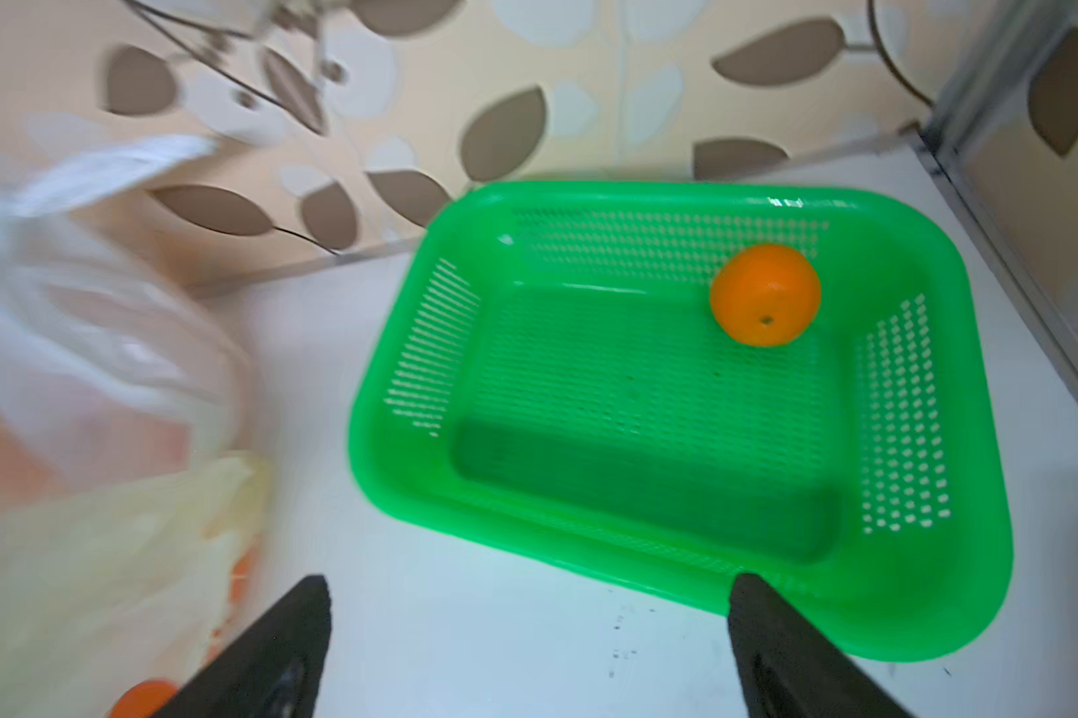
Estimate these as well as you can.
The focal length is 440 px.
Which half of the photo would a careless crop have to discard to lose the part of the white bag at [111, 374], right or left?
left

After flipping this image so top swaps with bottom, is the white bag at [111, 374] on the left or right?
left

